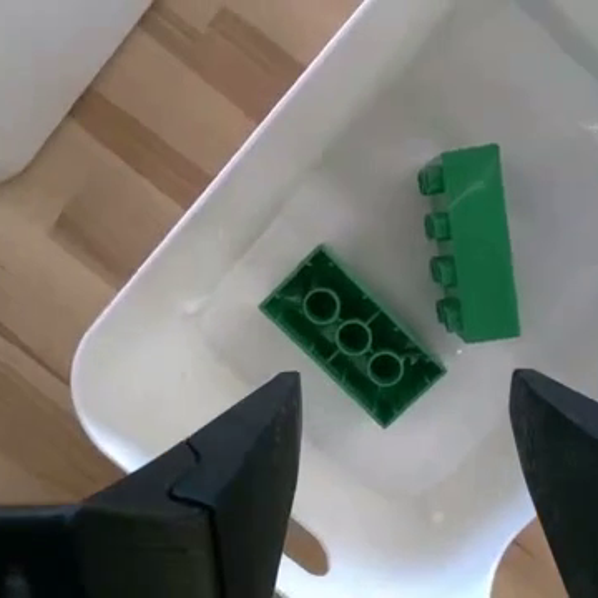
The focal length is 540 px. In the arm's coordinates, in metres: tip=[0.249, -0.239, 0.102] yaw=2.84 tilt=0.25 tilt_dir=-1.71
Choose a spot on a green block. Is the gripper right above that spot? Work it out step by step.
Green block: pixel (323, 308)
Spot straight below the gripper: (400, 321)
Offset right in the image ≈ -0.028 m
Offset up in the image ≈ 0.005 m
Image right, in the arm's axes = (cos(yaw), sin(yaw)) = (cos(2.84), sin(2.84)) = (-0.955, 0.297)
Image up, in the arm's axes = (-sin(yaw), cos(yaw)) = (-0.297, -0.955)
Move = offset right · image right + offset up · image up = -0.028 · (-0.955, 0.297) + 0.005 · (-0.297, -0.955) = (0.025, -0.013) m
Target = tip + move = (0.249, -0.239) + (0.025, -0.013) = (0.274, -0.252) m
Length of the move = √(0.025² + (-0.013)²) = 0.028 m
Lined up (within 0.02 m)? 0.028 ≥ 0.02, so no
